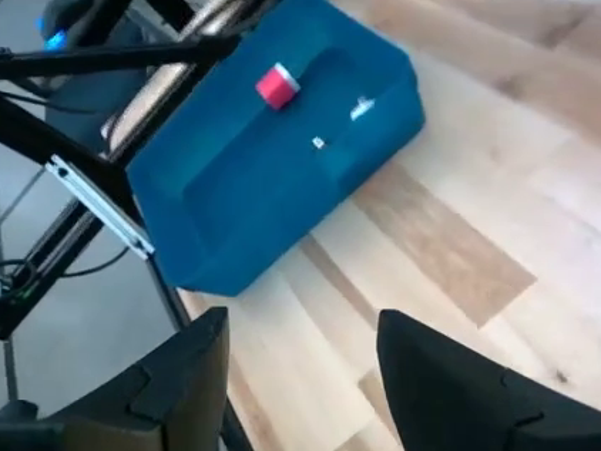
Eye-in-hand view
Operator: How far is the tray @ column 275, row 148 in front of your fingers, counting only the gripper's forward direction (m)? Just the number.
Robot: 0.375
